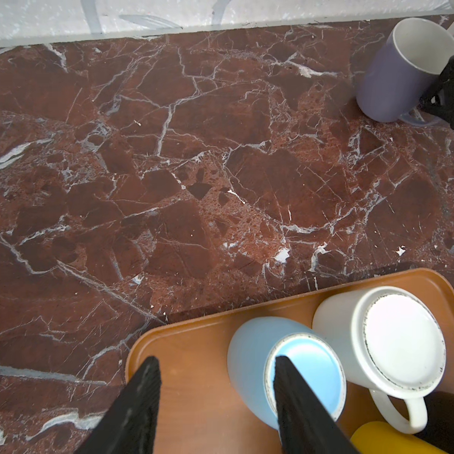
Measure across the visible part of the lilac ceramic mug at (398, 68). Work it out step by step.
True size ≈ 7.8 cm
Edges: (374, 57), (431, 83)
Size in the image = √((431 - 374)² + (83 - 57)²) = 63 px
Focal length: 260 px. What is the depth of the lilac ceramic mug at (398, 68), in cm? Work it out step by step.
Distance = focal length × true size / size in the image = 260 × 7.8 / 63 = 32.2 cm
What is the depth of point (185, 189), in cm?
33.0
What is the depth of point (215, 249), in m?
0.31
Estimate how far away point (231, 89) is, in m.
0.39
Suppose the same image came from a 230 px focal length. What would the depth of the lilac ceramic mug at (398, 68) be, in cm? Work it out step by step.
Distance = focal length × true size / size in the image = 230 × 7.8 / 63 = 28.5 cm
